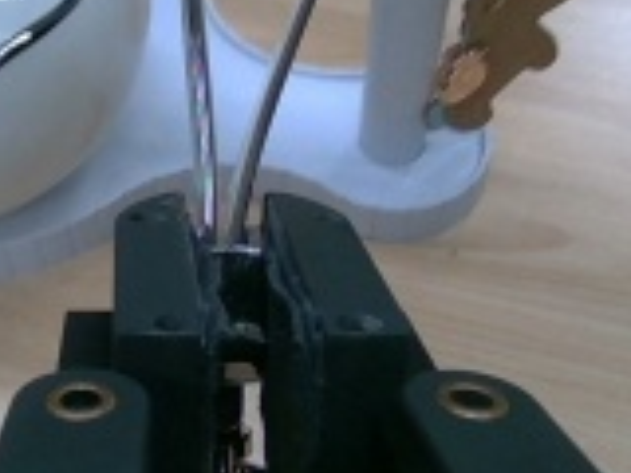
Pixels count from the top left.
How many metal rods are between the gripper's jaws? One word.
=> Two
Report the depth value at point column 116, row 17. I need it in mm. A rough figure will do.
=> around 211 mm
depth of point column 266, row 65
I need it in mm. A rough figure will do.
=> around 291 mm
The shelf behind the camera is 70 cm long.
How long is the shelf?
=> The shelf is 70 cm long.
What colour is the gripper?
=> The gripper is black.
Report the depth value at the spot seen at column 498, row 25. I need it in mm. A rough figure will do.
=> around 234 mm
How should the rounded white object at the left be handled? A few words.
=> Gently, without knocking it.
